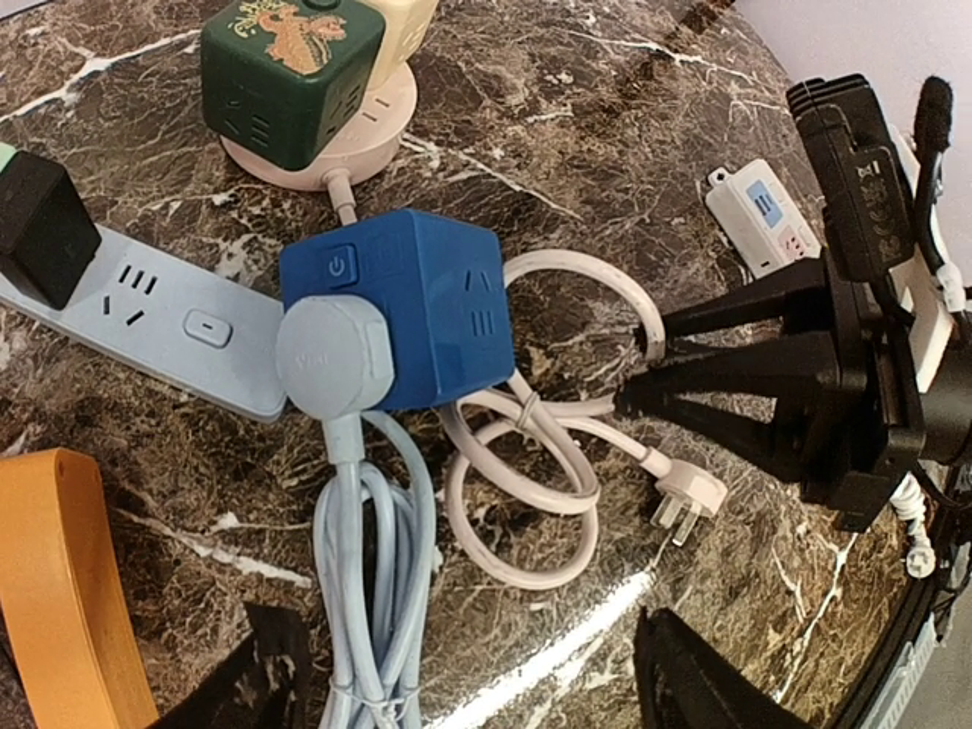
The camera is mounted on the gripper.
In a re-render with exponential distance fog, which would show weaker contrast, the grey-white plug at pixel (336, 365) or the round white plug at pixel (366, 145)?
the round white plug
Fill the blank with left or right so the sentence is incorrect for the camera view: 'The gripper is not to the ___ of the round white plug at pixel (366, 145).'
right
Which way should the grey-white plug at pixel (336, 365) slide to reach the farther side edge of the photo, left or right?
right
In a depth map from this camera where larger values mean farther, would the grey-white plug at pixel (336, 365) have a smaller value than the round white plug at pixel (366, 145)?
yes
